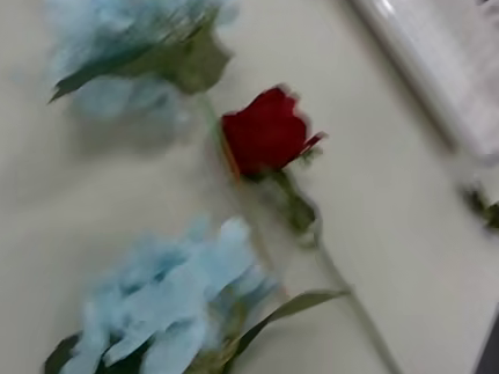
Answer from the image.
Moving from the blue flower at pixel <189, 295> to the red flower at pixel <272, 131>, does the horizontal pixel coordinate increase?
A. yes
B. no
A. yes
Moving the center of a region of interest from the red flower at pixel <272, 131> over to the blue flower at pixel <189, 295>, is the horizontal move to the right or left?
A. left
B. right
A. left
